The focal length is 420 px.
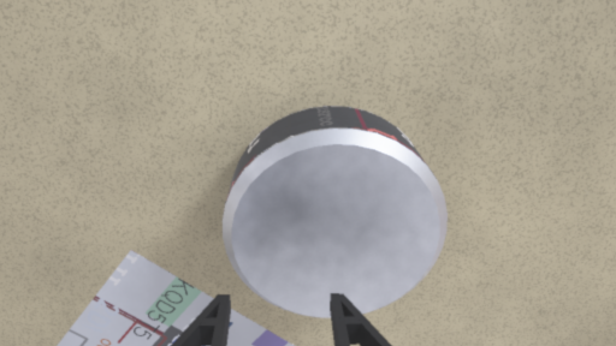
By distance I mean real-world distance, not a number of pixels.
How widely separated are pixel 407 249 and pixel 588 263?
0.11 meters

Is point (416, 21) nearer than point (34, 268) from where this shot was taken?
Yes

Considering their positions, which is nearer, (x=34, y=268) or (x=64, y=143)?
(x=64, y=143)

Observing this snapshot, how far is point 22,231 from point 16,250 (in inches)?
0.50

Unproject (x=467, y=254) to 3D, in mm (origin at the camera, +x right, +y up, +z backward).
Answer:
(76, -39, -206)

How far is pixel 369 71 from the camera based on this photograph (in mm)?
167

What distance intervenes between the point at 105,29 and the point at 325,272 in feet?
0.41

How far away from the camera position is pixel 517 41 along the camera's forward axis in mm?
164

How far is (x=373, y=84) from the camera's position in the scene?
169 millimetres

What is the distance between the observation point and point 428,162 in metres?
0.18

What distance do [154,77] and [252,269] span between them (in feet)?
0.28

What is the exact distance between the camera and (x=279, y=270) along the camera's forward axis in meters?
0.16

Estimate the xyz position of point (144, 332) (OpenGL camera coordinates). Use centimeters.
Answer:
(-8.7, -8.5, -22.2)

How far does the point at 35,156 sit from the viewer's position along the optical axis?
17.7 cm

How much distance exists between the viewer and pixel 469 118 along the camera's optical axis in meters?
0.18

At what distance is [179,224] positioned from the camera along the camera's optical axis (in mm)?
194
